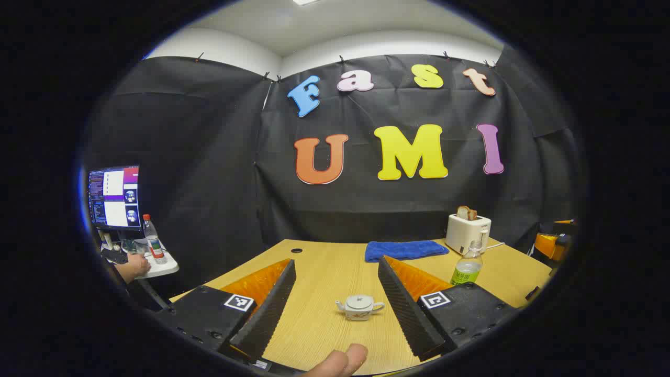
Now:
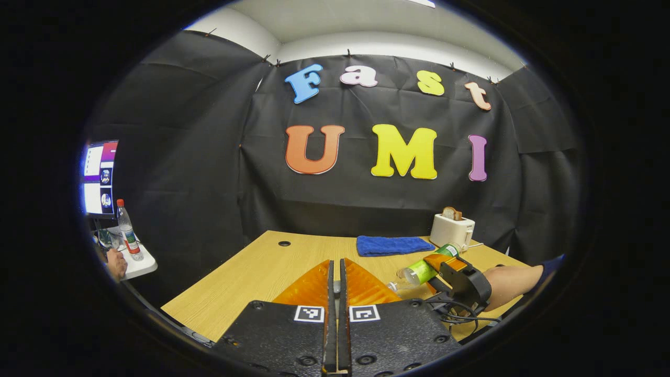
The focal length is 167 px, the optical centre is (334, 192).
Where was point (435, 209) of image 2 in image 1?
[450, 209]
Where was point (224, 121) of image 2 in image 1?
[236, 142]
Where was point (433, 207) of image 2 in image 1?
[448, 207]
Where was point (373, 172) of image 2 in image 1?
[380, 176]
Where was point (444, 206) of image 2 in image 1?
[458, 205]
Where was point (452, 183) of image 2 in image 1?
[466, 179]
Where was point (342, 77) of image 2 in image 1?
[339, 85]
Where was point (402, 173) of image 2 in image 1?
[410, 174]
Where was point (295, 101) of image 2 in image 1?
[299, 115]
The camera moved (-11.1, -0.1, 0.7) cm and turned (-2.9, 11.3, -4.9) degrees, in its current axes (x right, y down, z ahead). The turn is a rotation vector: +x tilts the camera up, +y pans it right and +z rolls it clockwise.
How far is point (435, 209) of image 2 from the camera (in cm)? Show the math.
Match in image 1: (450, 209)
Lens distortion: too large to triangulate
Estimated depth ≈ 70.2 cm
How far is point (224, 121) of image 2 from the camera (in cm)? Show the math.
Match in image 1: (236, 142)
Lens distortion: too large to triangulate
Estimated depth ≈ 65.0 cm
